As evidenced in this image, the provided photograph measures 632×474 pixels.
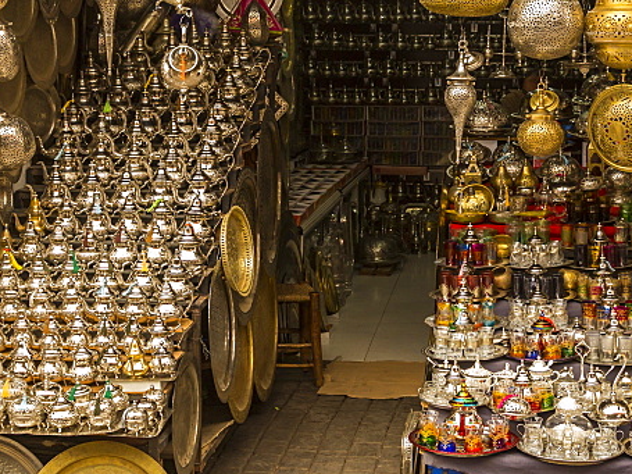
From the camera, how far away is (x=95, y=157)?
6497mm

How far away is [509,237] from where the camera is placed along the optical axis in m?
6.80

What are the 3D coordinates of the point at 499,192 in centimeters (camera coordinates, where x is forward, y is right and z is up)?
(720, 84, 20)

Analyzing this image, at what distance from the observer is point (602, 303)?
6187 millimetres

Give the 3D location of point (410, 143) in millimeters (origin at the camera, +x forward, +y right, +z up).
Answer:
(12531, 756, 747)

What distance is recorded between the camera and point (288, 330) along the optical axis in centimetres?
820

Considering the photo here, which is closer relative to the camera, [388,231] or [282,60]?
[282,60]

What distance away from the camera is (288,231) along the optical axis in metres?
8.21

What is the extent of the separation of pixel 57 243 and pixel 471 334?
1629mm

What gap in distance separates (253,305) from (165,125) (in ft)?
3.08

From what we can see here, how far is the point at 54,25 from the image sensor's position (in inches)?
263

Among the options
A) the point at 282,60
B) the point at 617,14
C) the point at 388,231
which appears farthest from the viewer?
the point at 388,231

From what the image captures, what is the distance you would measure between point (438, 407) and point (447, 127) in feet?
22.7

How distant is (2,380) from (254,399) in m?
2.40

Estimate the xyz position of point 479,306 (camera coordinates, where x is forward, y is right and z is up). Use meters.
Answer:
(6.36, 0.66, -0.28)

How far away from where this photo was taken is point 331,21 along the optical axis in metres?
11.8

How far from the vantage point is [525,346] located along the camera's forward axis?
6.05 meters

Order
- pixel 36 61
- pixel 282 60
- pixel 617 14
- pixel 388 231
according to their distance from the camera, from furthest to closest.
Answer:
pixel 388 231 > pixel 282 60 > pixel 36 61 > pixel 617 14

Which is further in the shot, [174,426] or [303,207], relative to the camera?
[303,207]

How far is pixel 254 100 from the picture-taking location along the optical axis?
23.5 feet

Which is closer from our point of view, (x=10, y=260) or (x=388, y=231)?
(x=10, y=260)

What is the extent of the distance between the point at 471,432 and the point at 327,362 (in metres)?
3.15

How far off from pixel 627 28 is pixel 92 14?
2.79 m
